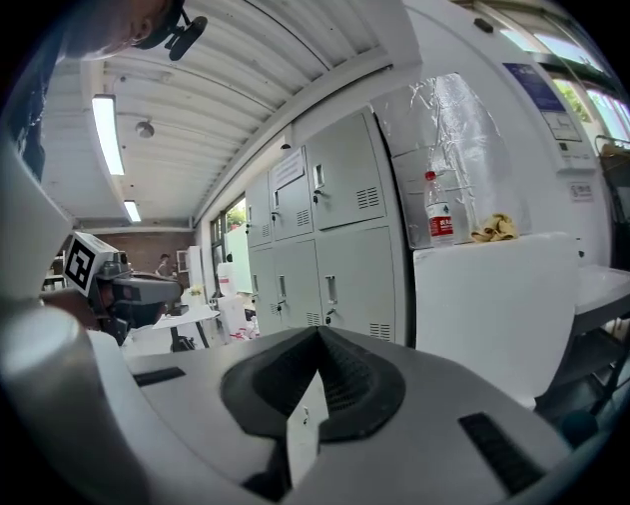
Question: Can you tell me whether the lockers located at x=326, y=241 or point x=221, y=314 is closer to the camera?
a. the lockers located at x=326, y=241
b. point x=221, y=314
Answer: a

Question: Tell me if point x=420, y=253 is farther away than point x=183, y=258.
a. No
b. Yes
Answer: a

Question: Compare the depth of point x=286, y=310 and point x=200, y=153. Which is farther?
a. point x=200, y=153
b. point x=286, y=310
Answer: a

Question: Could you estimate how far point x=446, y=166 is from the camera?
a. 9.9 cm
b. 18.8 cm
c. 35.5 cm
Answer: c

Question: Distance between point x=272, y=348 and the lockers located at x=326, y=241 please
a. 107.4 cm
b. 51.9 cm
c. 74.6 cm
Answer: b

